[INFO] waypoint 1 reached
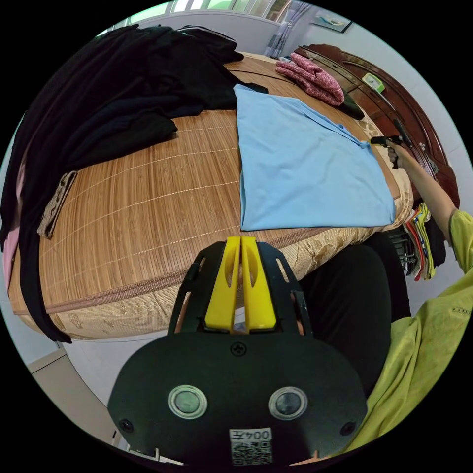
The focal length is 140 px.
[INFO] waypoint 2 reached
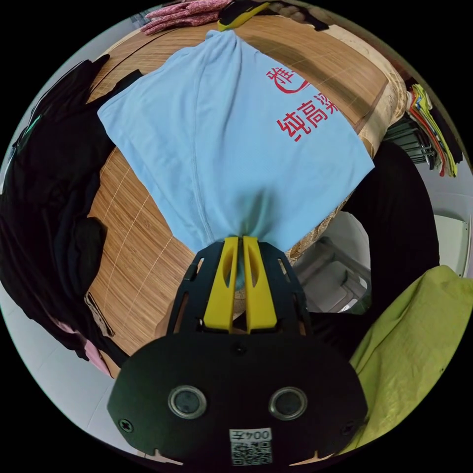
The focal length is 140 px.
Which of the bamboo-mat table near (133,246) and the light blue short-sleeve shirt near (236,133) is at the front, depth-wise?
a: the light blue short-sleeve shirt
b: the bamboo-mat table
a
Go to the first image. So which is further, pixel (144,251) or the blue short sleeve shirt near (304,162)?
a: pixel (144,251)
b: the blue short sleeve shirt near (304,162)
b
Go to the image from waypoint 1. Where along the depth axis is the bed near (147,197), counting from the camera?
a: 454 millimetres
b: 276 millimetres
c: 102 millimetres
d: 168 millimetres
d
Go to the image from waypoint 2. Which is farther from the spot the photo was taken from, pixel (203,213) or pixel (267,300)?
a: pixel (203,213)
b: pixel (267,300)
a
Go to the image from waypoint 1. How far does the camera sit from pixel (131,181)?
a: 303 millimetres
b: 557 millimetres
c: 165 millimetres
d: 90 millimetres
c
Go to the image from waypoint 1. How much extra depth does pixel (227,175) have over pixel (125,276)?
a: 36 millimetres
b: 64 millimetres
b
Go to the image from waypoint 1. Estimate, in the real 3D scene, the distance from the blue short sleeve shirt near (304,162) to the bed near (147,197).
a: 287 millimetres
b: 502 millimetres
a
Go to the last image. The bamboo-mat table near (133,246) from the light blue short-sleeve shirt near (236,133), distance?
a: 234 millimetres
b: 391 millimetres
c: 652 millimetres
a
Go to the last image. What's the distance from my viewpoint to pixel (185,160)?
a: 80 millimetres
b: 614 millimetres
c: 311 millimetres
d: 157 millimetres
d
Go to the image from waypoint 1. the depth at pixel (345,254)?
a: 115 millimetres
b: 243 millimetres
b
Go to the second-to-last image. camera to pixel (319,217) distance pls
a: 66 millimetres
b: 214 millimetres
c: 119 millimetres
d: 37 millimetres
b
